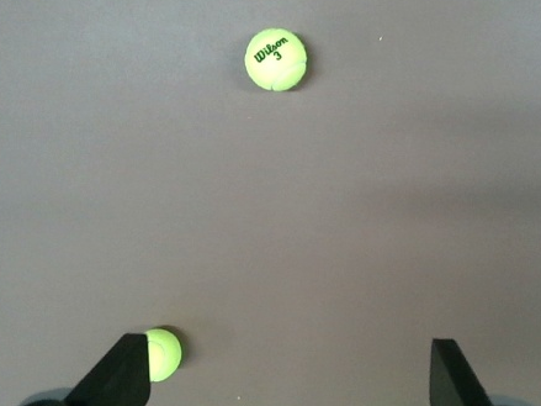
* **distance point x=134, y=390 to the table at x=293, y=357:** 0.55 metres.
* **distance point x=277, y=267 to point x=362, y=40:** 0.31 metres.
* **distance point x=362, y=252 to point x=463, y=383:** 0.51 metres.
